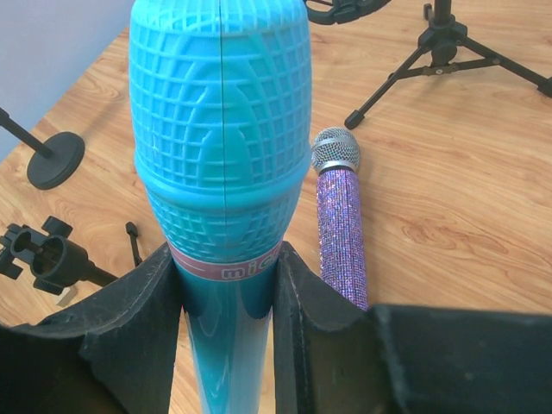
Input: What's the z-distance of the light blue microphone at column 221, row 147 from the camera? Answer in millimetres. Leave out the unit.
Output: 73
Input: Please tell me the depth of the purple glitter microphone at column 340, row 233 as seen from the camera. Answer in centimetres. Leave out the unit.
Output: 33.7
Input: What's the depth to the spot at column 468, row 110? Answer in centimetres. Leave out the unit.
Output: 40.0
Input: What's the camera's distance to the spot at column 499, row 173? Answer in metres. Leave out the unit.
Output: 0.359
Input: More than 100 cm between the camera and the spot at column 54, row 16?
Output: No.
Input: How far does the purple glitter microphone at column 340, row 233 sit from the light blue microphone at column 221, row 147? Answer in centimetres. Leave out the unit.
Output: 27.4
